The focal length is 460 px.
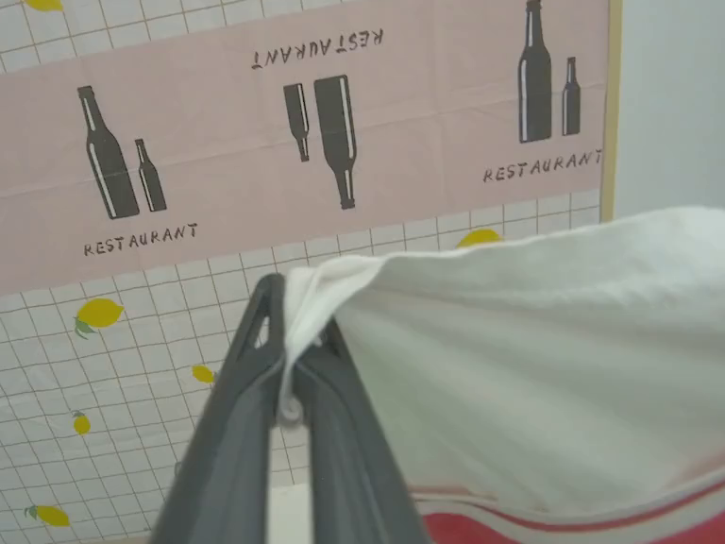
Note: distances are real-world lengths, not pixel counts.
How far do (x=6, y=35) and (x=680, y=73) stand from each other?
3.596 feet

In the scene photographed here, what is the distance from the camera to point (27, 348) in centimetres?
65.9

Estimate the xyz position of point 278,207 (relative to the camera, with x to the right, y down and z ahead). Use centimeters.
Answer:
(-12.1, -9.5, 66.3)

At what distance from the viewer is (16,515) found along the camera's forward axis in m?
0.784

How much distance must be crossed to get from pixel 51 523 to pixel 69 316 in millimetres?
478

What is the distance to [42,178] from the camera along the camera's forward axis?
57.1 cm

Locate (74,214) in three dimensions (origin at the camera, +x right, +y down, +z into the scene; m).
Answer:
(-0.413, -0.082, 0.599)

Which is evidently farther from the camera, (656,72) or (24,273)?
(656,72)

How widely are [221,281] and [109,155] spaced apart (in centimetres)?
24.5

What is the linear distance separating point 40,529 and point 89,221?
2.185 feet

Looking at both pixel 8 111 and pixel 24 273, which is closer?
pixel 8 111

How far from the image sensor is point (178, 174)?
61.2 centimetres

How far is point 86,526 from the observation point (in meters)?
0.825

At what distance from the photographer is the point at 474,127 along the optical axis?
2.244ft

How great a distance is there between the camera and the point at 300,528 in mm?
785

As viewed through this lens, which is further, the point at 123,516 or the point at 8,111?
the point at 123,516

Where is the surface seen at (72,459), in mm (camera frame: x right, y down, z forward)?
(-520, 344, 756)

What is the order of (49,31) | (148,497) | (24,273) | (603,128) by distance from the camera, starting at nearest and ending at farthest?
1. (49,31)
2. (24,273)
3. (603,128)
4. (148,497)

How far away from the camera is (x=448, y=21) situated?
2.046 ft

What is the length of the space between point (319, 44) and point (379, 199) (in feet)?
0.752

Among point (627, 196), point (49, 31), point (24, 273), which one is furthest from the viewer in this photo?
point (627, 196)

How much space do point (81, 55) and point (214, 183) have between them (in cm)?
23.9

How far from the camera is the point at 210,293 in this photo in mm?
689
